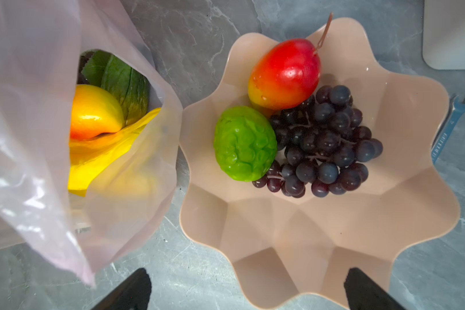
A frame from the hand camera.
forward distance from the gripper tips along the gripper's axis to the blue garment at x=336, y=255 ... no blue garment in this image
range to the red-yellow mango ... 16.1 cm
